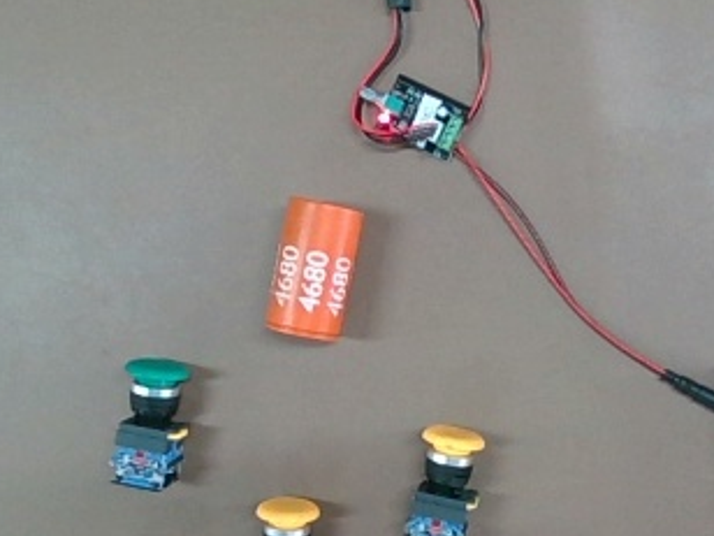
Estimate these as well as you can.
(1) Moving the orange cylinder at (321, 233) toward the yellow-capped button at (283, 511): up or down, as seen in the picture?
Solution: down
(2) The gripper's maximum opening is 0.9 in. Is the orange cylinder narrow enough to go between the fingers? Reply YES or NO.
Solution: NO
